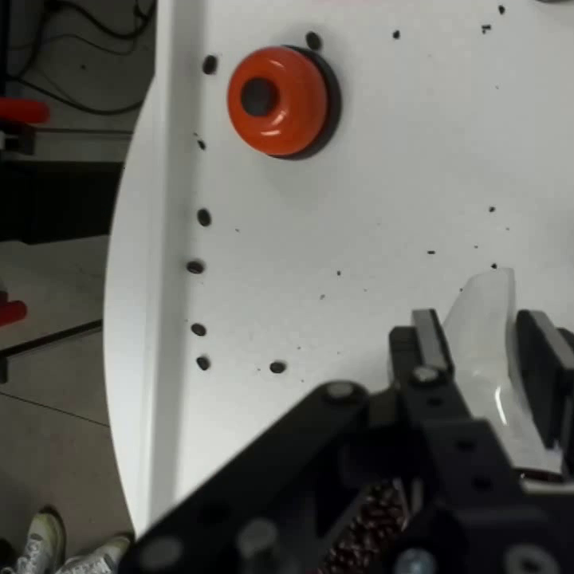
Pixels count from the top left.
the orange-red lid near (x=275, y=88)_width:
6 cm.
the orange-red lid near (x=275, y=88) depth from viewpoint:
35 cm.
